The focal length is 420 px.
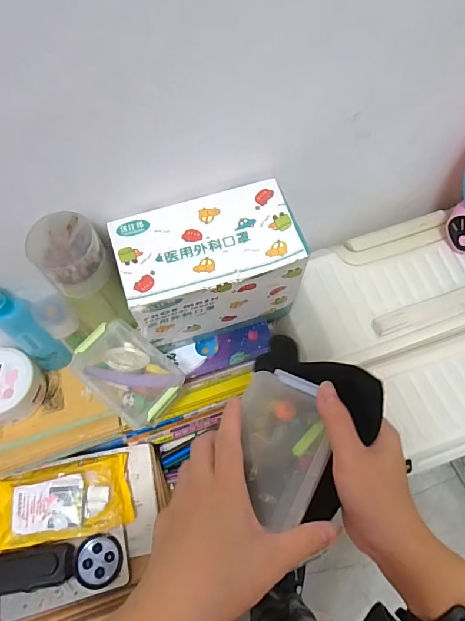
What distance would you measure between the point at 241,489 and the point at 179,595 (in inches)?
2.77

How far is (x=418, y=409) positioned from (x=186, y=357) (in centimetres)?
29.0

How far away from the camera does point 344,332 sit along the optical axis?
533 mm

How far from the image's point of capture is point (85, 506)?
58.2cm

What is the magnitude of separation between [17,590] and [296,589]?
724mm

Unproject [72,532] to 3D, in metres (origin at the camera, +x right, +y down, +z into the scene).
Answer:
(-0.221, 0.307, 0.574)

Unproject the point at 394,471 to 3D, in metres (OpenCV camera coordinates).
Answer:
(0.115, 0.114, 0.295)

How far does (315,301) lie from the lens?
0.551m

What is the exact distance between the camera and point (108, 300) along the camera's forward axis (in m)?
0.441

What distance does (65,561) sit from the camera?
57.8cm

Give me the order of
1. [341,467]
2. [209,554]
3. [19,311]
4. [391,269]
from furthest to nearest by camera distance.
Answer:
1. [391,269]
2. [19,311]
3. [341,467]
4. [209,554]

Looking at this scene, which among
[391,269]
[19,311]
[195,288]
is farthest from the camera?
[391,269]

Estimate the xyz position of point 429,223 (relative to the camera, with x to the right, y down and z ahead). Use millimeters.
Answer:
(286, -126, 602)

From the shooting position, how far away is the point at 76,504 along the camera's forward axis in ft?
1.901

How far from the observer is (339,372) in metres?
0.317

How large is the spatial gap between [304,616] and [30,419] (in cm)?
48.9

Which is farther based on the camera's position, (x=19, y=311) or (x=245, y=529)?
(x=19, y=311)

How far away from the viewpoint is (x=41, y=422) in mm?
590

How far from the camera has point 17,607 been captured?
0.558m

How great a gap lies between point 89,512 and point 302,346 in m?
0.378

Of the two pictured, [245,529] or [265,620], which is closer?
[245,529]

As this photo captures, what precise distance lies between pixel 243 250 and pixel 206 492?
23.7 centimetres

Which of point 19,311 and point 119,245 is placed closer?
point 119,245
